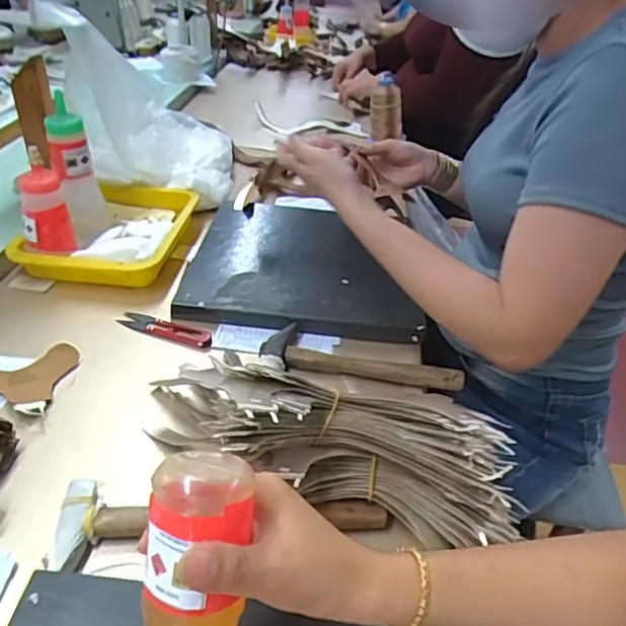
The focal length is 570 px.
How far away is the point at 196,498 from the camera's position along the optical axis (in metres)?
0.265

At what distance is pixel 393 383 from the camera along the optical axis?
606 millimetres

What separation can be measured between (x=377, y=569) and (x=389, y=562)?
11 mm

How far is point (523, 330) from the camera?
21.69 inches

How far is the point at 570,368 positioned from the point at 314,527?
0.465 m

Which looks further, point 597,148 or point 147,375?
point 147,375

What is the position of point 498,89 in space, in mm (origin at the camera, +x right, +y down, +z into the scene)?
(237, -284, 731)

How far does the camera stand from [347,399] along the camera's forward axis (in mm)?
510

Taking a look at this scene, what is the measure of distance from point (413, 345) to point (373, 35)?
182.0 cm

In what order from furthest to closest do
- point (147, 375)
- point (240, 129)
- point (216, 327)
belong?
point (240, 129) → point (216, 327) → point (147, 375)

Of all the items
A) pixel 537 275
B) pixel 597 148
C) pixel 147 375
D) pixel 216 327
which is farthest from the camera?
pixel 216 327

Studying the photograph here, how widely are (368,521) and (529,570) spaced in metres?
0.152

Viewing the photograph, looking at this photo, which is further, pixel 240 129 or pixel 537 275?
pixel 240 129

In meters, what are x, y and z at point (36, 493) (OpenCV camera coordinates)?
(-0.226, 0.148, 0.470)

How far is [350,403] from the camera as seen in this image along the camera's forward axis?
1.667ft

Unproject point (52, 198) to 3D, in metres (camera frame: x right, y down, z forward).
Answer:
(-0.311, -0.137, 0.686)

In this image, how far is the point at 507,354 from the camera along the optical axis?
56.0 cm

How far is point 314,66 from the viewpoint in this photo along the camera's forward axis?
1699 millimetres

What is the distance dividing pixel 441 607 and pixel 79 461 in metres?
0.328

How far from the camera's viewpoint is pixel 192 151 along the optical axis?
38.14 inches

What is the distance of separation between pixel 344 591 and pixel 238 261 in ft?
1.670

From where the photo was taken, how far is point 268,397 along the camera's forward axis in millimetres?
417

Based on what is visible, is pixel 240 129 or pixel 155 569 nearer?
pixel 155 569
